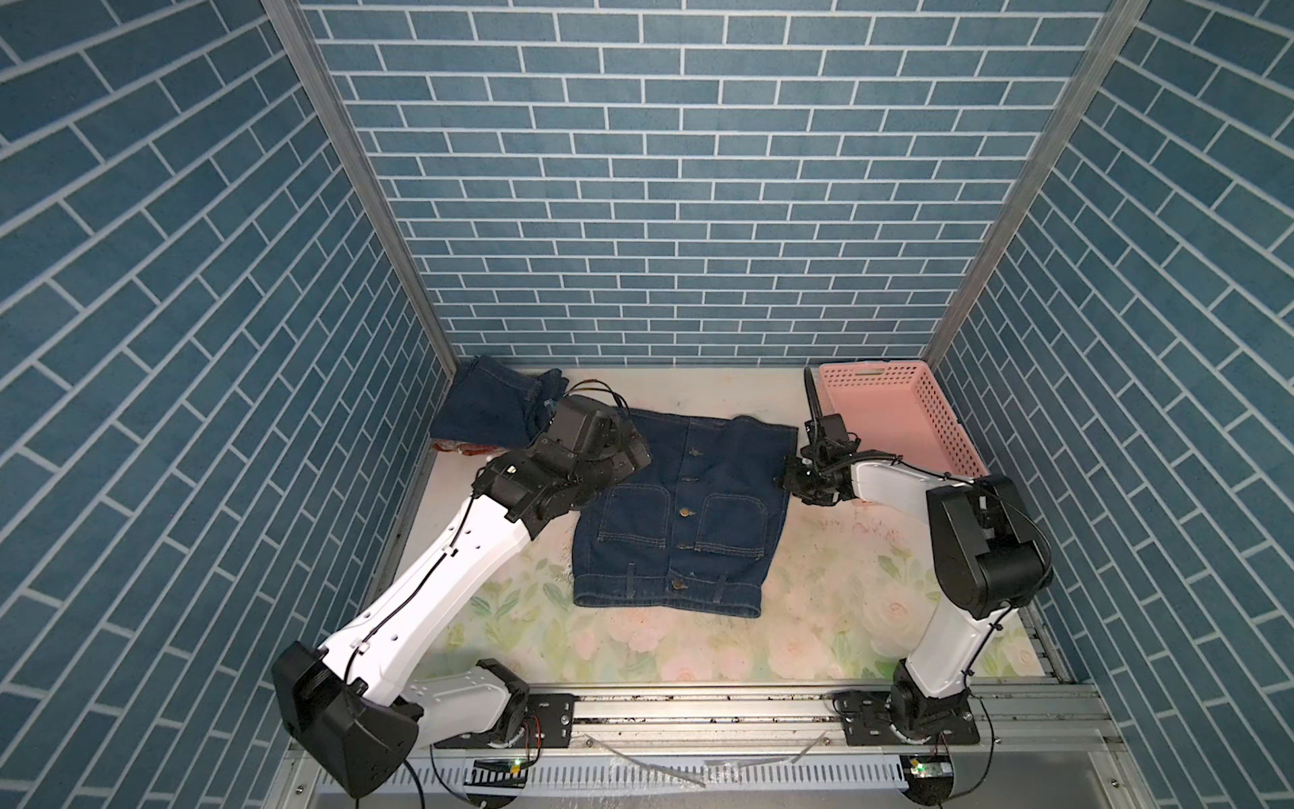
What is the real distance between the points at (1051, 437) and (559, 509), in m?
0.855
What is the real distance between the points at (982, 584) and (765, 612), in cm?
42.9
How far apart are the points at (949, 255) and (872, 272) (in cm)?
15.8
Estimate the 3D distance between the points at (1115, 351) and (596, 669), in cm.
94.2
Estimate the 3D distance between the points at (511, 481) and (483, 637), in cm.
47.9
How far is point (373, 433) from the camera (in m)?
0.948
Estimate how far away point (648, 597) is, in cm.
86.6
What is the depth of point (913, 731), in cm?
69.5
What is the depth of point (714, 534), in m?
0.942
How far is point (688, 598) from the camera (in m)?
0.865
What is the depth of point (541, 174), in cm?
91.1
